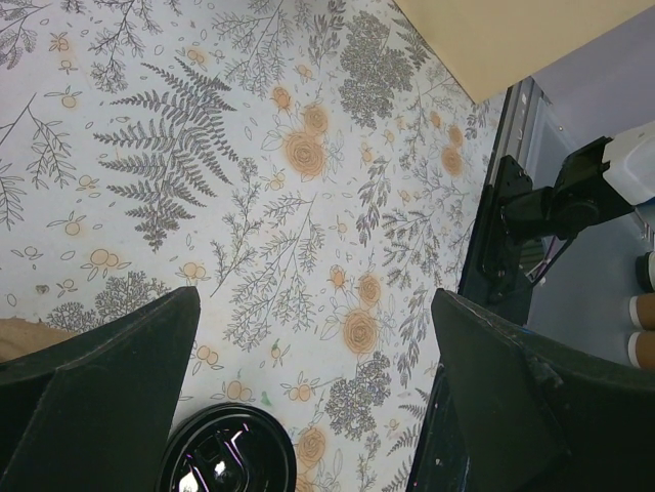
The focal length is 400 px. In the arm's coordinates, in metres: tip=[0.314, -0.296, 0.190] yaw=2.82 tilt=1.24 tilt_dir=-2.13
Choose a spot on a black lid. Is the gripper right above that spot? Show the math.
Black lid: pixel (230, 448)
Spot straight below the gripper: (185, 330)
Error right in the picture ≈ 0.032 m
Error up in the picture ≈ -0.077 m
Picture right, in the arm's axes = (cos(yaw), sin(yaw)) = (cos(2.82), sin(2.82)) = (-0.949, 0.316)
Picture up, in the arm's axes = (-sin(yaw), cos(yaw)) = (-0.316, -0.949)
Move = error right · picture right + error up · picture up = 0.032 · (-0.949, 0.316) + (-0.077) · (-0.316, -0.949) = (-0.006, 0.083) m
Target = tip + move = (0.314, -0.296) + (-0.006, 0.083) = (0.308, -0.213) m
Distance to move = √((-0.006)² + 0.083²) = 0.083 m
Lined up (within 0.02 m)? 0.083 ≥ 0.02, so no
